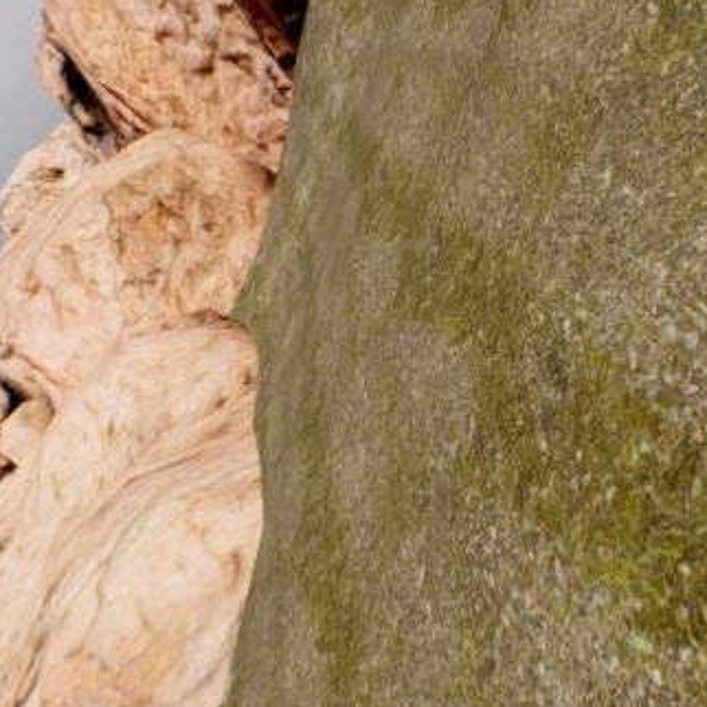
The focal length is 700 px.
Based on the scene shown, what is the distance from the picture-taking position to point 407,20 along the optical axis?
10.8 metres

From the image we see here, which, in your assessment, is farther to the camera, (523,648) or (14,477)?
(14,477)

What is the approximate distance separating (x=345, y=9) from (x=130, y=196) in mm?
12802

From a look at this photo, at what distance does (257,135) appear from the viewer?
205ft

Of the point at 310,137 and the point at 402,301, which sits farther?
the point at 310,137

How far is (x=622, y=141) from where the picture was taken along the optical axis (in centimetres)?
417

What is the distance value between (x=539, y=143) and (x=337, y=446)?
14.2ft

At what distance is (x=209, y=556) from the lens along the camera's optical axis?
1250cm

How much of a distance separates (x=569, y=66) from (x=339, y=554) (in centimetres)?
487

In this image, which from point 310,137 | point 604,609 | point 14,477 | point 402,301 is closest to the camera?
point 604,609

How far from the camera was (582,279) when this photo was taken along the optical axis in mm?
4247

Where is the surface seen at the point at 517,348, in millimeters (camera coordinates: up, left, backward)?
(49, -1165, -4843)

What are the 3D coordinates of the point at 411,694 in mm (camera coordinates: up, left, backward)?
(-2204, -431, -4894)

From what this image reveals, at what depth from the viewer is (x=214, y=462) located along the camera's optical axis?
1599 centimetres

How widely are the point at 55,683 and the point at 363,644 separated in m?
8.92

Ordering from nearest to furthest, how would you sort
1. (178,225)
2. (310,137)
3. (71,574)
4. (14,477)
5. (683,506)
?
(683,506)
(71,574)
(310,137)
(178,225)
(14,477)

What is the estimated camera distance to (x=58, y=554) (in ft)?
53.1

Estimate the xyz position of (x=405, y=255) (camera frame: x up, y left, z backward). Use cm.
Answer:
(112, -61, -787)

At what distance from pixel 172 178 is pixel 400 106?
22.4 meters

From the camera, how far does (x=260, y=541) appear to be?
39.5 feet

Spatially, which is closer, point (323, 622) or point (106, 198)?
point (323, 622)

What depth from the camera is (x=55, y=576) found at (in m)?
15.3

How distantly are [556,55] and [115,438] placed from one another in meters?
17.1
